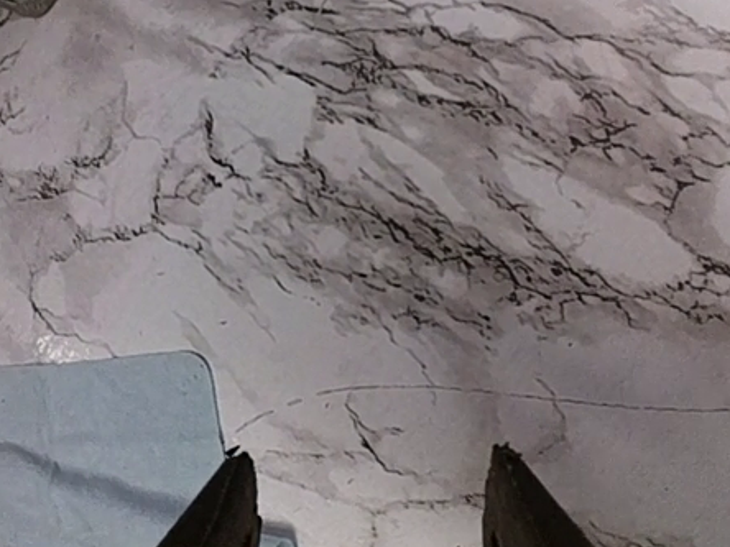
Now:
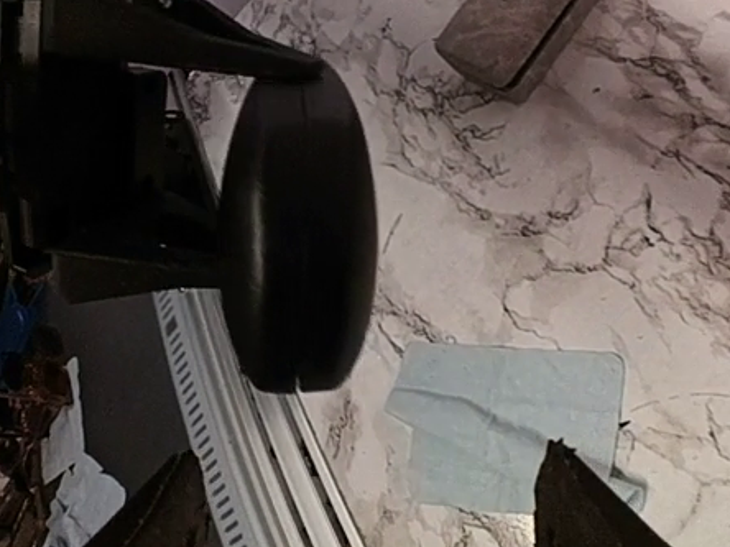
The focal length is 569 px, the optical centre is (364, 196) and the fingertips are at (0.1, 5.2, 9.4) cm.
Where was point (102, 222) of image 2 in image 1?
out of view
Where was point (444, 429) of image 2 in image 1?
[2, 493]
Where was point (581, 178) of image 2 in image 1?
[114, 105]
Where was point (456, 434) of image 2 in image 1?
[17, 498]
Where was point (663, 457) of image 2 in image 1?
[303, 488]
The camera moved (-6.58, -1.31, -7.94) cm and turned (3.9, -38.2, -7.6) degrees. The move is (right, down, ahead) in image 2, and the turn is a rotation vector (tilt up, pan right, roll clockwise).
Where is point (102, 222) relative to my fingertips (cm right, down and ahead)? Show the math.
Match in image 1: out of view, so can't triangulate
Depth ≈ 18.9 cm
Right of the camera ≈ -9.4 cm
Down from the camera ≈ 0.9 cm
Offset = (right, down, depth) - fingertips = (-9.4, 0.9, 18.9) - (0.1, 5.2, 9.4) = (-9.5, -4.3, 9.5) cm
Between the fingers? no
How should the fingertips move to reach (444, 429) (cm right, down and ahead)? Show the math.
Match in image 1: (2, 493)
Lens distortion: too large to triangulate
Depth ≈ 28.1 cm
Right of the camera ≈ 4.2 cm
Down from the camera ≈ 12.3 cm
Offset = (right, down, depth) - fingertips = (4.2, 12.3, 28.1) - (0.1, 5.2, 9.4) = (4.1, 7.1, 18.7) cm
Between the fingers? no
